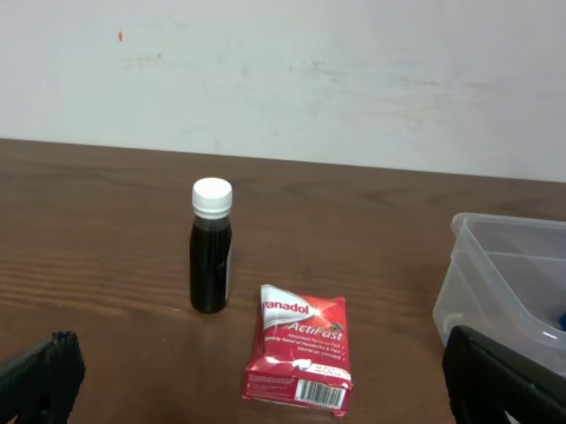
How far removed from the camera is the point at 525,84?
1.839 ft

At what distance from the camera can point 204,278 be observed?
30.2cm

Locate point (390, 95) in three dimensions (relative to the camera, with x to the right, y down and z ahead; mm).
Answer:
(153, -166, 559)

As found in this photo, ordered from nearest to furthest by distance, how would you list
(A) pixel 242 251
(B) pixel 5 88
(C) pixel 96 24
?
1. (A) pixel 242 251
2. (C) pixel 96 24
3. (B) pixel 5 88

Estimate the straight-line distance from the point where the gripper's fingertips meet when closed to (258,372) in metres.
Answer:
0.17

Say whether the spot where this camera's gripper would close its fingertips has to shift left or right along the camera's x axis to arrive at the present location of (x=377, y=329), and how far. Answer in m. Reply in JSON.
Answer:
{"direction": "right", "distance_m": 0.088}

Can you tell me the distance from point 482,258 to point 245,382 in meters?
0.18

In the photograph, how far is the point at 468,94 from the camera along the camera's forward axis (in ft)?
1.85

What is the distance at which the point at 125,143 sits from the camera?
1.895 feet

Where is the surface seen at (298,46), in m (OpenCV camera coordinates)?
(0.021, -0.223, 0.517)

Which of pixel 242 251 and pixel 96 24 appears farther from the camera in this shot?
pixel 96 24

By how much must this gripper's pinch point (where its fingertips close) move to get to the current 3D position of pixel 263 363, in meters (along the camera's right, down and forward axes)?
(-0.005, 0.065, 0.155)

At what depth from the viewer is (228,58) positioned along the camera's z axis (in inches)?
20.46

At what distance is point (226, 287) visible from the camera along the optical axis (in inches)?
12.74

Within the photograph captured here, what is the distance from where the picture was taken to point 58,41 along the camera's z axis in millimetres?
495

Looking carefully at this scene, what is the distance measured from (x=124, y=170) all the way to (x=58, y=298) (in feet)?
0.83

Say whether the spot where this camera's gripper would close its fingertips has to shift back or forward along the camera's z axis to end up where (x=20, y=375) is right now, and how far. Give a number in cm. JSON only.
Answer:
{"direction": "back", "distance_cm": 2.6}

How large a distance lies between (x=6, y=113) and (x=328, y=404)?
0.60 m

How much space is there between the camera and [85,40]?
49.6cm

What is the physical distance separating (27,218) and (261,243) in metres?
0.26

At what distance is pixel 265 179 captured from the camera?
21.63 inches

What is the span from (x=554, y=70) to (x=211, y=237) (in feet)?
1.79

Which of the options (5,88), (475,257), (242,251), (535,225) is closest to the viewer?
(475,257)

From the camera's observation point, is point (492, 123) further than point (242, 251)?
Yes

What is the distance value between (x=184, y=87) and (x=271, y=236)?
0.26 m

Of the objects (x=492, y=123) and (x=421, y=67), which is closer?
(x=421, y=67)

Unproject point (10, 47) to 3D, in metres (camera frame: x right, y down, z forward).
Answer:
(-0.376, -0.227, 0.495)
